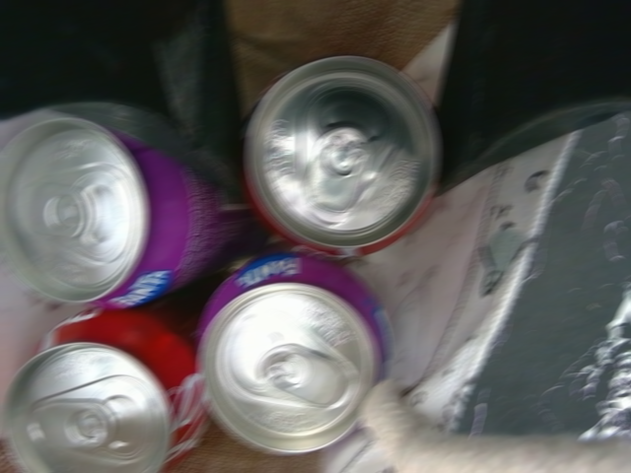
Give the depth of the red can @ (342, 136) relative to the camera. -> 10.5 centimeters.
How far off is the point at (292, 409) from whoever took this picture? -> 11.9 centimeters.
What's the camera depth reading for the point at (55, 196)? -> 11.3 centimeters.
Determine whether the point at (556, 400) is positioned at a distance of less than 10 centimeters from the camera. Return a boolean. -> False
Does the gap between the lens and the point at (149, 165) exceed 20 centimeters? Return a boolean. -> False
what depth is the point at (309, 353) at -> 11.6 centimeters.
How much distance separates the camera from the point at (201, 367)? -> 11.7 centimeters.
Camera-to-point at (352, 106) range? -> 10.6 centimeters.
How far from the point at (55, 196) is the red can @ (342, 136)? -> 8.5 centimeters.
